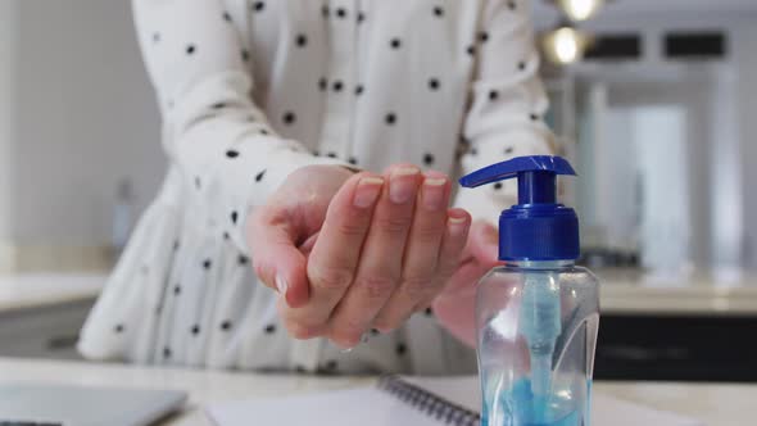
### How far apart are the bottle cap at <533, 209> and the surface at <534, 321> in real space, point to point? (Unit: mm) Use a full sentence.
The distance of the bottle cap at <533, 209> from the surface at <534, 321> is about 49 mm.

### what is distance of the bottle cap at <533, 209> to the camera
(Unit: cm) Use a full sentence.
The depth of the bottle cap at <533, 209> is 41.4 cm.

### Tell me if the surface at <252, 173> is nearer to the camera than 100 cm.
yep

